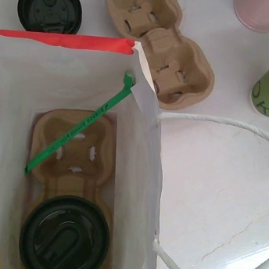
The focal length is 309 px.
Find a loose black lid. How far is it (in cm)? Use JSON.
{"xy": [49, 6], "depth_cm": 46.0}
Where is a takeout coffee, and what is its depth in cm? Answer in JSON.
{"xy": [64, 241], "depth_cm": 29.7}
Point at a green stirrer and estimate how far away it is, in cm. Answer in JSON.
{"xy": [78, 126], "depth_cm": 33.2}
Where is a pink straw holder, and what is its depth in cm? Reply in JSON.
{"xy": [266, 2], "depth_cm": 46.6}
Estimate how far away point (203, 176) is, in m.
0.47
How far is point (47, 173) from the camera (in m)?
0.40
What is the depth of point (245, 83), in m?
0.51
